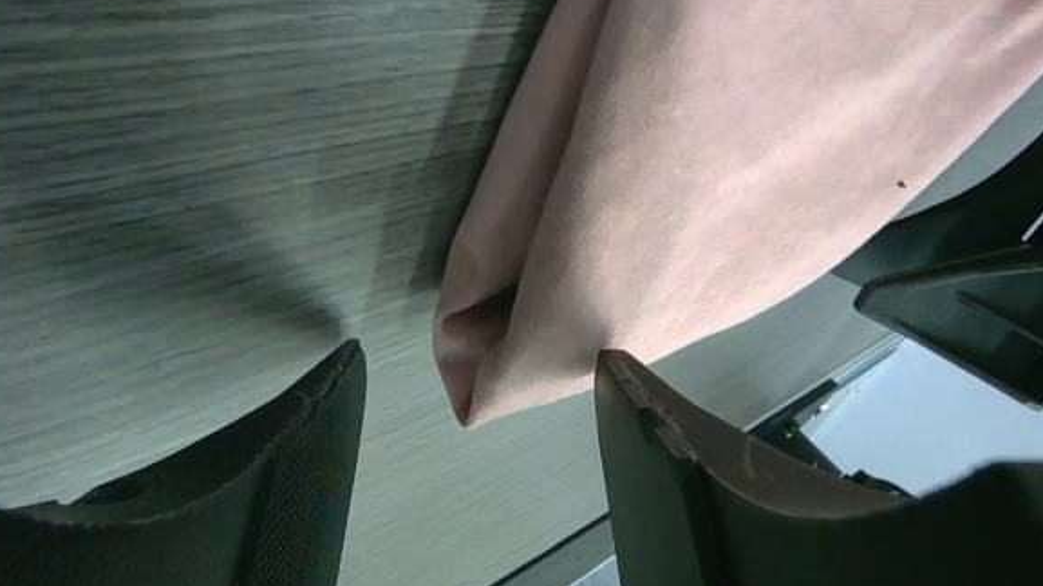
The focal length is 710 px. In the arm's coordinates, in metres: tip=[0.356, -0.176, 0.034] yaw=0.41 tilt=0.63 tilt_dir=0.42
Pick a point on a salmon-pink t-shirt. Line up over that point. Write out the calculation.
Salmon-pink t-shirt: pixel (734, 98)
Where the gripper would land: (484, 351)
Offset right in the image ≈ 0.054 m
Offset up in the image ≈ 0.045 m
Image right, in the arm's axes = (cos(yaw), sin(yaw)) = (cos(0.41), sin(0.41)) = (0.917, 0.399)
Image up, in the arm's axes = (-sin(yaw), cos(yaw)) = (-0.399, 0.917)
Move = offset right × image right + offset up × image up = 0.054 × (0.917, 0.399) + 0.045 × (-0.399, 0.917) = (0.032, 0.063) m
New position = tip + move = (0.356, -0.176) + (0.032, 0.063) = (0.388, -0.113) m
Distance to move = √(0.032² + 0.063²) = 0.071 m
Lined up before the move (within 0.02 m)? 0.071 ≥ 0.02, so no
